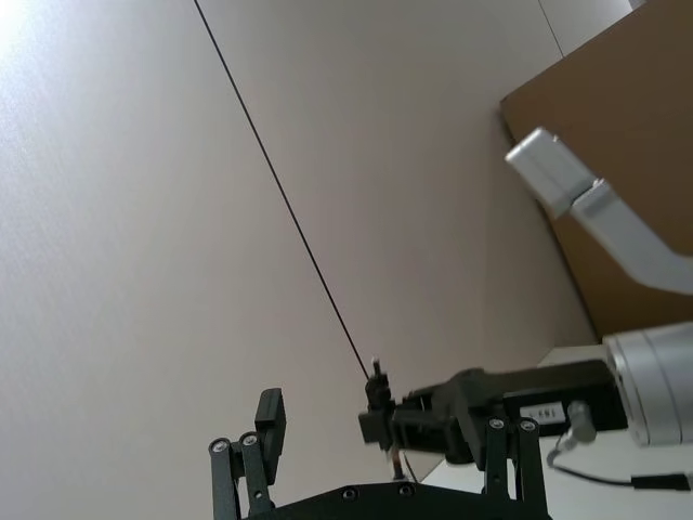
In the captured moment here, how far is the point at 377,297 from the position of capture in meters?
0.698

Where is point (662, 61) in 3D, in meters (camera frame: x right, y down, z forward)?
(0.547, -0.346, 0.729)

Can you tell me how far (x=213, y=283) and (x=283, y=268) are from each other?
10.3 centimetres

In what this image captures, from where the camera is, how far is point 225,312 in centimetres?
55.5

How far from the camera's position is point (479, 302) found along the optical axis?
83.1 cm

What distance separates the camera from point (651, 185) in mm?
805

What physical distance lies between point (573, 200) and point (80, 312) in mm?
485

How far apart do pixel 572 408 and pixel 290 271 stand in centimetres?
43.0

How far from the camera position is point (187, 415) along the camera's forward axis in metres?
0.507

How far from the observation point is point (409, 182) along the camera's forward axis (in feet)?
2.563

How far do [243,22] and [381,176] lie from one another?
12.66 inches

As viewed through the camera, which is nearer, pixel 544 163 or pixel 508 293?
pixel 544 163

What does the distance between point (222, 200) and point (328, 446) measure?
0.374m

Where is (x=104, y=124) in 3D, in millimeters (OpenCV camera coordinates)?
(-290, -166, 509)

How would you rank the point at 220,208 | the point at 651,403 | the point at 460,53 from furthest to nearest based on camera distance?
the point at 460,53 > the point at 220,208 > the point at 651,403

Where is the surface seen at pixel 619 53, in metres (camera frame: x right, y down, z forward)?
(0.501, -0.380, 0.770)

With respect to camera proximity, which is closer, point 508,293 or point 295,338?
point 295,338

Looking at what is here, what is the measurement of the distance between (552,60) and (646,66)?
45.8cm

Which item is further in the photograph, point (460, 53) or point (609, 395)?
point (460, 53)

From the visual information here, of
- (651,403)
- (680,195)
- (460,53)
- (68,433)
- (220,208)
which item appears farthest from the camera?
(460,53)

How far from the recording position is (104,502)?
44.5 cm

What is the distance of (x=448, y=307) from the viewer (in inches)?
30.87

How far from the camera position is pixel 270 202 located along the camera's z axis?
2.022 feet
